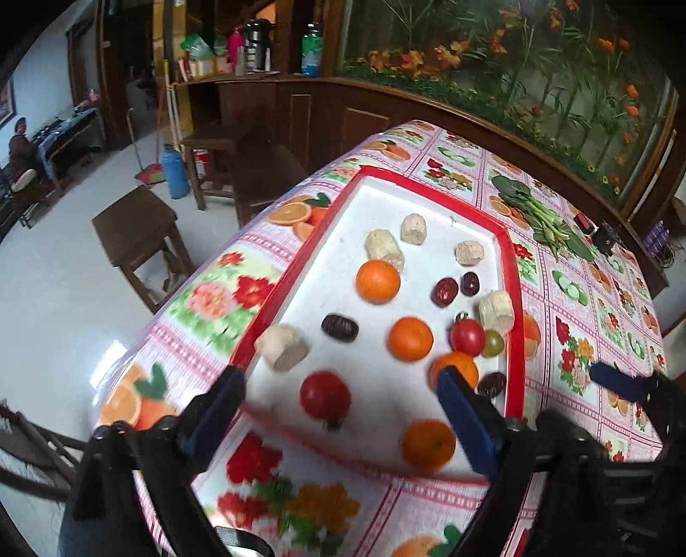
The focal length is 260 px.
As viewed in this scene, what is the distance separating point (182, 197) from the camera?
1474mm

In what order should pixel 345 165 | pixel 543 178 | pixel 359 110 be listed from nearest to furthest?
pixel 345 165, pixel 543 178, pixel 359 110

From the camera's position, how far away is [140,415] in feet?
0.440

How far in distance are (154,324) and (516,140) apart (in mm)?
1340

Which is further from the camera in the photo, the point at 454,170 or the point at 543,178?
the point at 543,178

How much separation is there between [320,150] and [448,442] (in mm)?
1531

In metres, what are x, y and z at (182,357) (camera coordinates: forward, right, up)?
(0.165, -0.115, -0.046)

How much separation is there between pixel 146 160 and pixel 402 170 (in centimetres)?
285.2

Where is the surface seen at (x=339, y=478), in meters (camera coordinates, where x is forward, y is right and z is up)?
(0.136, 0.000, -0.115)

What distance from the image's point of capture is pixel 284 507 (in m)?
0.120

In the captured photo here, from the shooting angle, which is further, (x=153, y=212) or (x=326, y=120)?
(x=326, y=120)

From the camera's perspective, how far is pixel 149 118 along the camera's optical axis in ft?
6.788

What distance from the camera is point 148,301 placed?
28.77 inches

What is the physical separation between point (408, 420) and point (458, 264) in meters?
0.167

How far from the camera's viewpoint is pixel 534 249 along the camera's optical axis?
297 millimetres

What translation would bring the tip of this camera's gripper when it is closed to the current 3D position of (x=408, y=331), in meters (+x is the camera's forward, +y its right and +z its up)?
(0.043, 0.047, 0.010)

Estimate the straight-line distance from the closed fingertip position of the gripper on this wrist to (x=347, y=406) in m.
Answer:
0.038

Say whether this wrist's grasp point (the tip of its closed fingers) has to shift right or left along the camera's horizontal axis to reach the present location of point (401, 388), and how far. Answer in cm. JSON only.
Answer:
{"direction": "right", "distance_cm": 4.4}

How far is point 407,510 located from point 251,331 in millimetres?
159

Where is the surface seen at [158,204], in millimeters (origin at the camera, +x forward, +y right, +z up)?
(704, -617, 310)

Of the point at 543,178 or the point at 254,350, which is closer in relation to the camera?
the point at 254,350

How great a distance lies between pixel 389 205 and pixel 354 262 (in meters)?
0.105

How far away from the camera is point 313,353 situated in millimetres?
183

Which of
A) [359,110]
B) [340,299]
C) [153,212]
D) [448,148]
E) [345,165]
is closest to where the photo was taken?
[340,299]

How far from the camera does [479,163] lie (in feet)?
1.439

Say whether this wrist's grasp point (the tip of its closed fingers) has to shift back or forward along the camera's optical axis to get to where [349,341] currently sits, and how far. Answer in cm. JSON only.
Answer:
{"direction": "forward", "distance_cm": 6.0}

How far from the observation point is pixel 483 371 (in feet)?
0.613
